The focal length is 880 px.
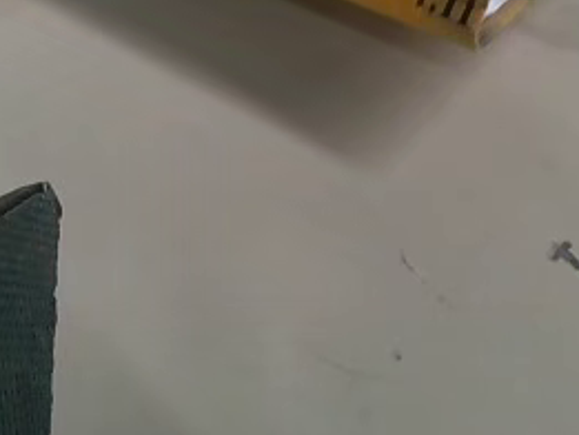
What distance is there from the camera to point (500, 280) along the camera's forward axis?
0.686ft

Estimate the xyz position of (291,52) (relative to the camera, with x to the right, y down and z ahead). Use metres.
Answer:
(0.001, -0.048, 0.252)

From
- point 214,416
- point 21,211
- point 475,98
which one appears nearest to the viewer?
point 21,211

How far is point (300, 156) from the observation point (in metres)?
0.223

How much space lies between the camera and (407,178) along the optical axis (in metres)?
0.224

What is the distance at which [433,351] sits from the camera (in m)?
0.193

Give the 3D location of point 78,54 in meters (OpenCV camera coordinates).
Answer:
(-0.061, -0.047, 0.248)

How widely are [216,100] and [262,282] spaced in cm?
6.1

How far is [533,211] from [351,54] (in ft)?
0.227

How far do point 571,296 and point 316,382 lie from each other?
68mm

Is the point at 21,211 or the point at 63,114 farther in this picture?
the point at 63,114

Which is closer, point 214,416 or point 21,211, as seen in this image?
point 21,211

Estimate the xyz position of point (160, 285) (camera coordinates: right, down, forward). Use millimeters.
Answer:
(-28, 14, 192)

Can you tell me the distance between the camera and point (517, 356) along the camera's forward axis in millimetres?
197

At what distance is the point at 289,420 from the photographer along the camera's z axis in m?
0.176

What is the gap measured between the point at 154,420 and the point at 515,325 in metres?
0.084

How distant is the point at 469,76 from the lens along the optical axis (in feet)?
0.836

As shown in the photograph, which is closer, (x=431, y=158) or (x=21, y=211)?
(x=21, y=211)

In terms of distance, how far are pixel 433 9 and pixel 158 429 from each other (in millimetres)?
111

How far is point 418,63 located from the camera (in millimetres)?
255

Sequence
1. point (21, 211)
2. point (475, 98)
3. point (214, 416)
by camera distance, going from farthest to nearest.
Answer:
point (475, 98) → point (214, 416) → point (21, 211)

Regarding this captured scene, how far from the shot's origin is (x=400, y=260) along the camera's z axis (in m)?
0.207
